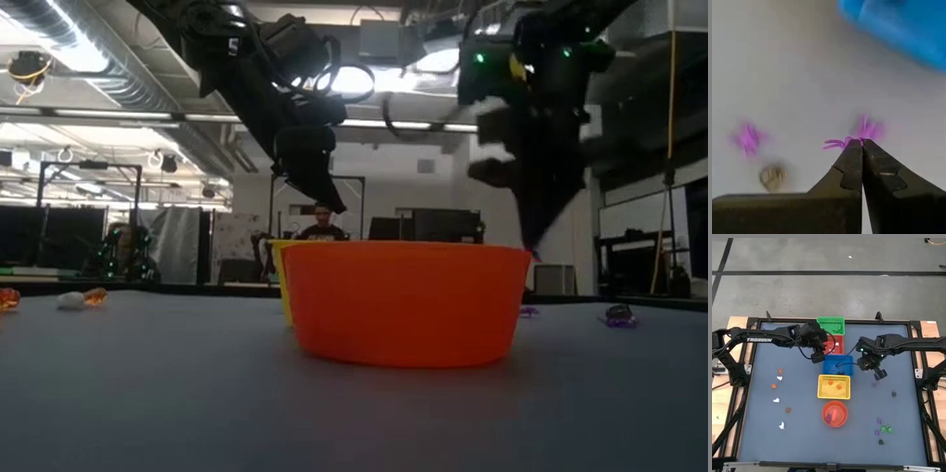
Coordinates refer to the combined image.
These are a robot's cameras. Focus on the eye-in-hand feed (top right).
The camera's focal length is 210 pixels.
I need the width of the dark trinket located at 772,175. 2.1 centimetres.
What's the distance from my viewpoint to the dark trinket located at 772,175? 18.0 centimetres.
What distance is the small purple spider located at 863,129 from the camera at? 18.1 centimetres.
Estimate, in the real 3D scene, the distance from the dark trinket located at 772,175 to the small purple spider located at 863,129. 8.7 centimetres.
